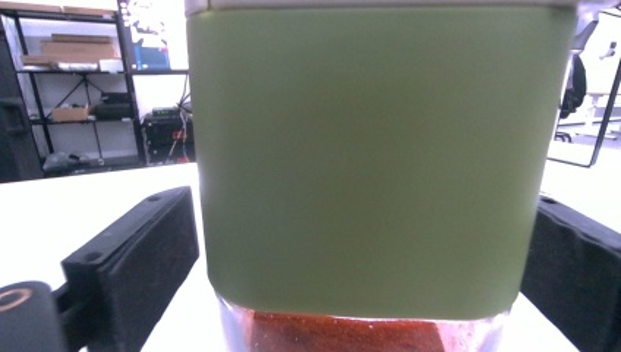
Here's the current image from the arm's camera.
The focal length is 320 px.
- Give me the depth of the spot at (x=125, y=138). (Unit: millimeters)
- The camera is 2668 mm from the spot at (x=125, y=138).
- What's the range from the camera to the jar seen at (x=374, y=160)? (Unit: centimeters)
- 3.8 cm.
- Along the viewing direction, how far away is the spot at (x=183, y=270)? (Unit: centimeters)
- That's 8.6 cm.
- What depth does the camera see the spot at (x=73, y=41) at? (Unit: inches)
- Estimated at 89.1 in.
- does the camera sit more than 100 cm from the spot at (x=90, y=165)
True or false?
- True.
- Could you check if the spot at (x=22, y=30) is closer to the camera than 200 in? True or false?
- True.
